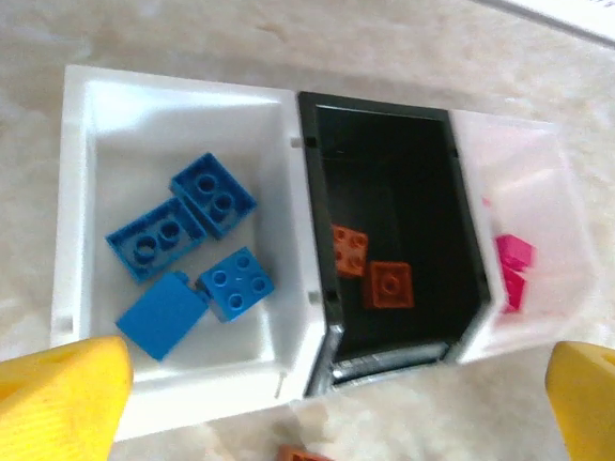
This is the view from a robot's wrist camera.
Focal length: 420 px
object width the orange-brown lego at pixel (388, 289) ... 36 millimeters.
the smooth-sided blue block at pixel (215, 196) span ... 48 millimeters.
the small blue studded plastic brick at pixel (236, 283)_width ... 35 millimeters.
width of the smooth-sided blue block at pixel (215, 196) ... 33 millimeters.
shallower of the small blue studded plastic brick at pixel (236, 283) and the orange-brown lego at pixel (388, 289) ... The small blue studded plastic brick.
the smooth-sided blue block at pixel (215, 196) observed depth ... 276 millimeters.
